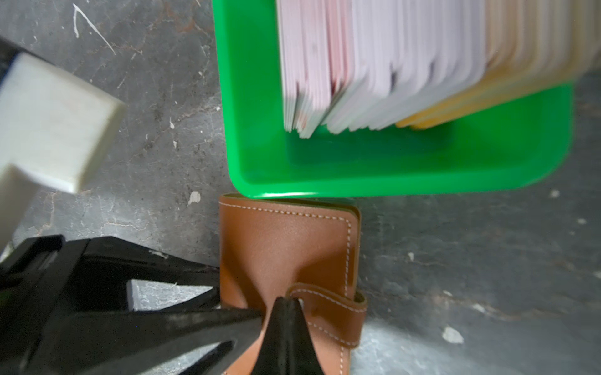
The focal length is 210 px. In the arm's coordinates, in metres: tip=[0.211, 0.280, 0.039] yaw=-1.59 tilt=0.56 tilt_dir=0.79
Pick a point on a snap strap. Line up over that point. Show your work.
Snap strap: at (334, 312)
Where the gripper would land: (293, 295)
Error right in the picture ≈ 0.020 m
Error up in the picture ≈ -0.003 m
Picture right, in the arm's axes = (cos(yaw), sin(yaw)) = (cos(-1.59), sin(-1.59)) = (-0.019, -1.000)
Picture up, in the arm's axes = (-sin(yaw), cos(yaw)) = (1.000, -0.019)
Move = error right × picture right + error up × picture up = 0.020 × (-0.019, -1.000) + (-0.003) × (1.000, -0.019) = (-0.003, -0.020) m
Goal = tip + move = (0.211, 0.280) + (-0.003, -0.020) = (0.208, 0.260) m
Length of the move = √((-0.003)² + (-0.020)²) = 0.02022 m
Lined up before moving (within 0.02 m)? 0.02022 ≥ 0.02, so no
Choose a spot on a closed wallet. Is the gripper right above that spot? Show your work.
Closed wallet: at (286, 247)
Where the gripper would land: (293, 295)
Error right in the picture ≈ -0.003 m
Error up in the picture ≈ 0.023 m
Picture right, in the arm's axes = (cos(yaw), sin(yaw)) = (cos(-1.59), sin(-1.59)) = (-0.019, -1.000)
Picture up, in the arm's axes = (-sin(yaw), cos(yaw)) = (1.000, -0.019)
Move = error right × picture right + error up × picture up = -0.003 × (-0.019, -1.000) + 0.023 × (1.000, -0.019) = (0.023, 0.003) m
Goal = tip + move = (0.211, 0.280) + (0.023, 0.003) = (0.234, 0.283) m
Length of the move = √(0.023² + 0.003²) = 0.023 m
Lined up (within 0.02 m)? 0.023 ≥ 0.02, so no
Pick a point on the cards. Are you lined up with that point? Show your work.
Cards: at (373, 64)
Where the gripper would land: (293, 295)
Error right in the picture ≈ 0.034 m
Error up in the picture ≈ 0.083 m
Picture right, in the arm's axes = (cos(yaw), sin(yaw)) = (cos(-1.59), sin(-1.59)) = (-0.019, -1.000)
Picture up, in the arm's axes = (-sin(yaw), cos(yaw)) = (1.000, -0.019)
Move = error right × picture right + error up × picture up = 0.034 × (-0.019, -1.000) + 0.083 × (1.000, -0.019) = (0.082, -0.036) m
Goal = tip + move = (0.211, 0.280) + (0.082, -0.036) = (0.293, 0.244) m
Length of the move = √(0.082² + (-0.036)²) = 0.090 m
Lined up (within 0.02 m)? 0.090 ≥ 0.02, so no
